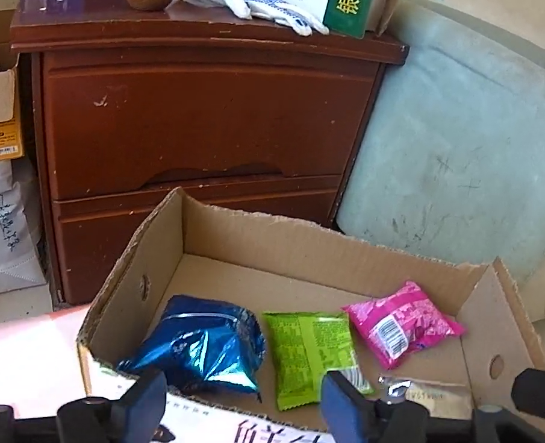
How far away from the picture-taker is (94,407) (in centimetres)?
9.1

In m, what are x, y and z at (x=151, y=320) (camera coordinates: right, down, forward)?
(-0.090, 0.073, 0.320)

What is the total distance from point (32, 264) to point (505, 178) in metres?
0.713

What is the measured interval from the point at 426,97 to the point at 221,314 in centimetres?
42.9

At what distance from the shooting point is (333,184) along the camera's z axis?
0.698m

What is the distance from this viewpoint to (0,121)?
1.629 feet

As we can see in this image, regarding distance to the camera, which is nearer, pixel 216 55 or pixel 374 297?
pixel 374 297

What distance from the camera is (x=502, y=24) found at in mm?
1114

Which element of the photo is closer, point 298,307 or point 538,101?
point 298,307

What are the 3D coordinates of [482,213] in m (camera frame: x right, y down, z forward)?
(0.250, -0.015, 0.494)

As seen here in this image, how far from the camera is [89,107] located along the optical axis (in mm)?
447

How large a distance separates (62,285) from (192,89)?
12.98 inches

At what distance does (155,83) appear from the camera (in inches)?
18.30

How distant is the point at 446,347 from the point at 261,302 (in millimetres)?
169

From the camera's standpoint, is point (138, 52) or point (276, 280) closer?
point (276, 280)

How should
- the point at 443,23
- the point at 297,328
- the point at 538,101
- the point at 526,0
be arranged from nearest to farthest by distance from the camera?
the point at 297,328, the point at 538,101, the point at 443,23, the point at 526,0

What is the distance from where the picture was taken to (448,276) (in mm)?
379

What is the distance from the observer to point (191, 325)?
255 millimetres

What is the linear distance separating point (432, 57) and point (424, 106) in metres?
0.068

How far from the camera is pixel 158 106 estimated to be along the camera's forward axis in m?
0.486

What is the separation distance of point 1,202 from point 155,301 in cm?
42.0

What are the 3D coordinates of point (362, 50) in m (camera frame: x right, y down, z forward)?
(0.115, -0.218, 0.535)

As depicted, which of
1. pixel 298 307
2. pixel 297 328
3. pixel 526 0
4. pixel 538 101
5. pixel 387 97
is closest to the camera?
pixel 297 328
